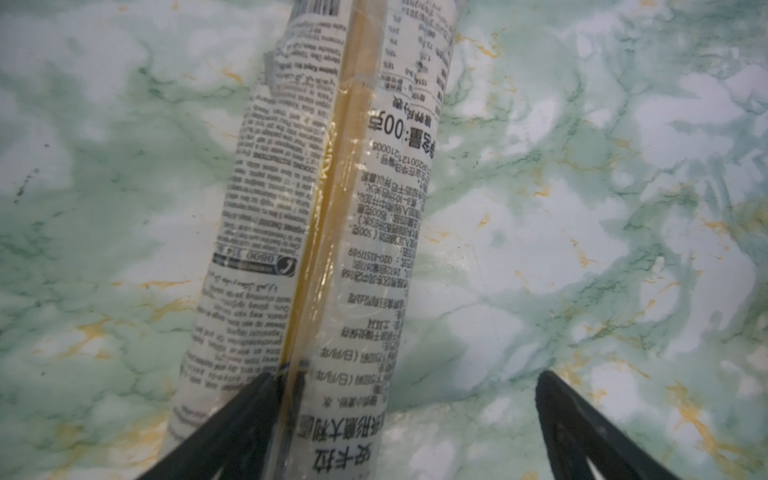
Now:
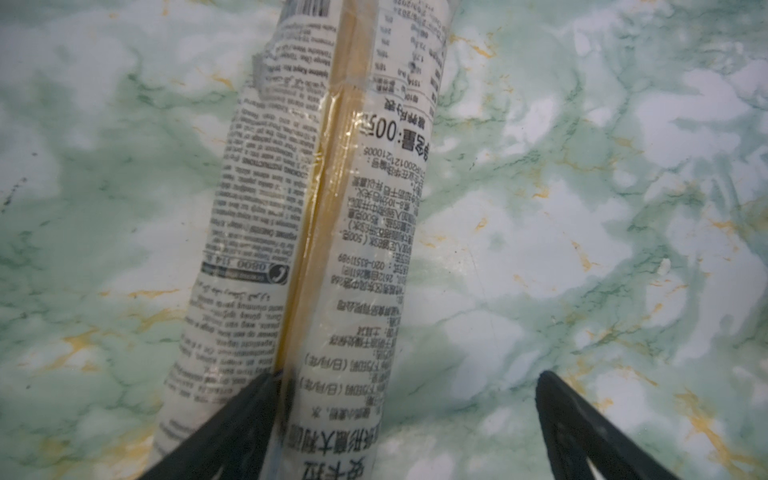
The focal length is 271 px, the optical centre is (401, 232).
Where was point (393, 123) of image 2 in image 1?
[400, 121]
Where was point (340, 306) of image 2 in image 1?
[350, 299]
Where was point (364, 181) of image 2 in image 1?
[373, 177]
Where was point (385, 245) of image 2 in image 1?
[393, 240]
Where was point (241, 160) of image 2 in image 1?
[252, 154]
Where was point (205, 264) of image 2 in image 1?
[217, 255]
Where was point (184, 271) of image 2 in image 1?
[195, 262]
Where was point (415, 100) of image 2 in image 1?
[422, 98]
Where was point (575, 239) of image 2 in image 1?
[573, 236]
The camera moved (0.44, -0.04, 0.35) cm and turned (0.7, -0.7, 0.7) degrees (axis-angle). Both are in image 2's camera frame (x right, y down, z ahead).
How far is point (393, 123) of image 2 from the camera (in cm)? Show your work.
Match in image 1: (400, 121)
Lens distortion: small
With the camera's turn undone = (400, 121) rotated by (-0.7, 0.7, -0.7) degrees = (402, 125)
Parallax in x = 402 − 393 = 9 px, too small to triangulate
Estimated depth ≈ 10.6 cm
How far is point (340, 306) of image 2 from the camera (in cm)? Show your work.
Match in image 1: (350, 299)
Lens distortion: small
With the camera's turn undone = (350, 299) rotated by (-0.7, 0.7, -0.7) degrees = (354, 303)
Parallax in x = 354 − 340 = 14 px
Pixels from centre = 354 − 401 = -47 px
Depth = (focal length × move right − pixels from centre × move ahead) ÷ parallax = (271 × 0.44 − (-47) × 0.35) ÷ 14 = (119.24 − (-16.45)) ÷ 14 = 135.69 ÷ 14 = 9.7 cm
